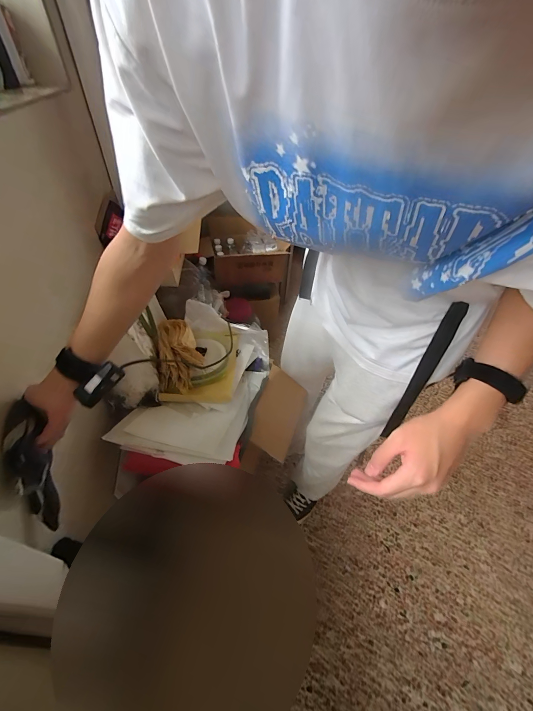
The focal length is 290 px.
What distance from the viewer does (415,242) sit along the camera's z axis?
246 millimetres

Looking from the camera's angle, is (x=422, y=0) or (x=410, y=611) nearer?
(x=422, y=0)

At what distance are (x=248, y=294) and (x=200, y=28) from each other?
1.330m

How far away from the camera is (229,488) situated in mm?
1159

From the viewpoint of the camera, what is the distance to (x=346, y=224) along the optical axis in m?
0.260

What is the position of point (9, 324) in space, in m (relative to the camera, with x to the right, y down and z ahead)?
(-0.588, -0.072, 0.655)

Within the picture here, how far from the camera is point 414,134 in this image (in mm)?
172

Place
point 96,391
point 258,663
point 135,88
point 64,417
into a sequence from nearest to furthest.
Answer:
point 135,88
point 96,391
point 64,417
point 258,663

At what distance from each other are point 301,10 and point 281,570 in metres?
1.278

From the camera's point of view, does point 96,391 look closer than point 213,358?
Yes

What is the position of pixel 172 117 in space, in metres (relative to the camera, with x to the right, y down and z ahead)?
(-0.077, -0.196, 0.237)

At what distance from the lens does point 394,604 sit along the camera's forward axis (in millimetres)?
964

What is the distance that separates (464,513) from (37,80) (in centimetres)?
203.3

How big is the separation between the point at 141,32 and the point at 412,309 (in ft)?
1.315

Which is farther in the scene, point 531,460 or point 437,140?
point 531,460

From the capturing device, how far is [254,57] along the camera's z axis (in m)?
0.187

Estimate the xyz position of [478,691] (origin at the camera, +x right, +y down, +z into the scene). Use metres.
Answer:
(0.616, 0.978, 0.847)

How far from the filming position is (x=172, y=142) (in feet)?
0.830

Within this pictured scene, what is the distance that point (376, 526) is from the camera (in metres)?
1.120

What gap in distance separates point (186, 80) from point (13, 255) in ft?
2.057

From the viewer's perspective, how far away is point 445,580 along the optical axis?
1012mm

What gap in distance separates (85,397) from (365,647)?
43.57 inches

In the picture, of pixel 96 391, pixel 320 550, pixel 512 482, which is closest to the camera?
pixel 96 391
